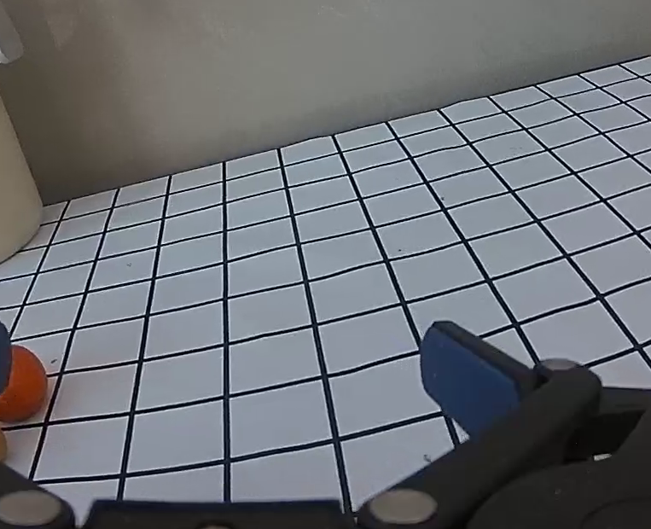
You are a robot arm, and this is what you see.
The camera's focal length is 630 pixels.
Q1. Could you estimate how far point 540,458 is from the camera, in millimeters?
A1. The camera is 77 millimeters from point 540,458.

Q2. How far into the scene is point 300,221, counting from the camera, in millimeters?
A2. Approximately 420 millimeters.

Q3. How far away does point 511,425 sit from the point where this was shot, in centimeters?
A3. About 8.0 centimeters from the camera.

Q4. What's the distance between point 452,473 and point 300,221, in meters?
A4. I'd say 0.356 meters.

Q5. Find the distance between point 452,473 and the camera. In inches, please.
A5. Roughly 2.7 inches.

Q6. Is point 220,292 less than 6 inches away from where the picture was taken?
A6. no

